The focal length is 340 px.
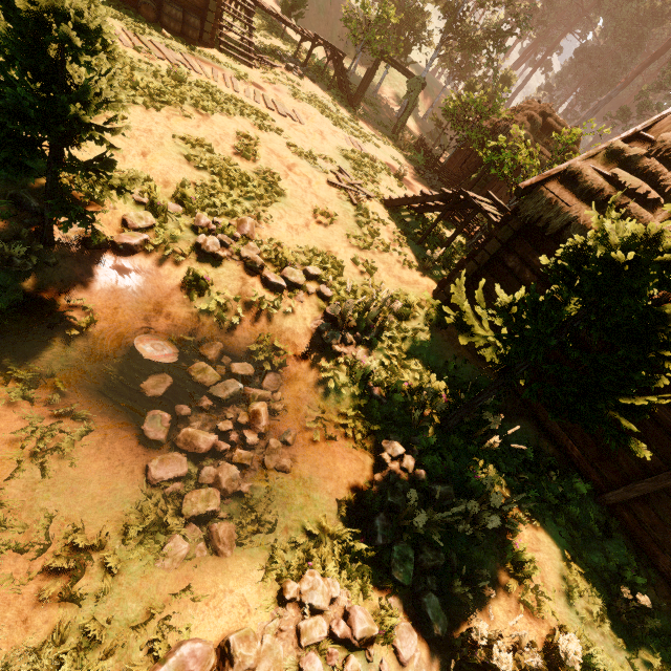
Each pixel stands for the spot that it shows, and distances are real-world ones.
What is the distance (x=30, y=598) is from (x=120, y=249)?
5277mm

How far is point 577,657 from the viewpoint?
4.32 m

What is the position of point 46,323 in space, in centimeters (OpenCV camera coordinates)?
(-452, -19, 525)

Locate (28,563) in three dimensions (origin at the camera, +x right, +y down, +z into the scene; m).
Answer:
(-3.32, 2.47, 3.63)

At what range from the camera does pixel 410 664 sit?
441 cm

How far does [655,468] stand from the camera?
21.2 feet

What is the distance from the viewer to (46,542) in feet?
12.4

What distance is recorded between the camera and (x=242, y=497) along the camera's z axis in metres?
5.29

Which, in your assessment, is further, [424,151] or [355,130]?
[424,151]

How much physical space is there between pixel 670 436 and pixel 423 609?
18.5ft

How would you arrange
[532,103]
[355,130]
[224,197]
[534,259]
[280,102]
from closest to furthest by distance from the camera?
[534,259] < [224,197] < [280,102] < [355,130] < [532,103]

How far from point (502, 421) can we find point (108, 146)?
8.93 metres

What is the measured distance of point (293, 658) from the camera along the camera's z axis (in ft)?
12.3

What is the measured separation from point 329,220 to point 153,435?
24.6 ft

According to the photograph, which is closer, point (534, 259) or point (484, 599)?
point (484, 599)

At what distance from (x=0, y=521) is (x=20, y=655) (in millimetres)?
1362

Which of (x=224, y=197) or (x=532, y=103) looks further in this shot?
(x=532, y=103)

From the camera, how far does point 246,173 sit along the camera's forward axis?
952 centimetres

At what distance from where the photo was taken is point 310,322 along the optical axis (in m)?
7.90

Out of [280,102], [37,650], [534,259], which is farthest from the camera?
[280,102]

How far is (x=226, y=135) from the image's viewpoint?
1019 centimetres

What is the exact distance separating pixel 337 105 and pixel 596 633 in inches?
947

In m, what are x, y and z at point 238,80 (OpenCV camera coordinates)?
(-4.06, -10.68, 14.04)
